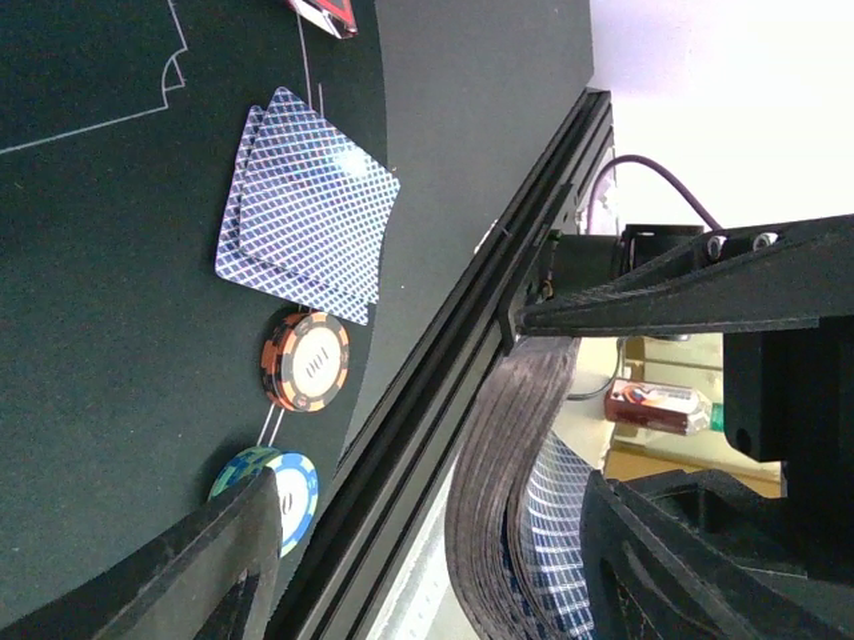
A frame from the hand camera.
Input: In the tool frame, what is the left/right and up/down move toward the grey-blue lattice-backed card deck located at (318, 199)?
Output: Move the gripper 4.7 cm left and 2.5 cm up.
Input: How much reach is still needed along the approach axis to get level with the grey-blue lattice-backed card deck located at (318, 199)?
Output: About 13.8 cm along the axis.
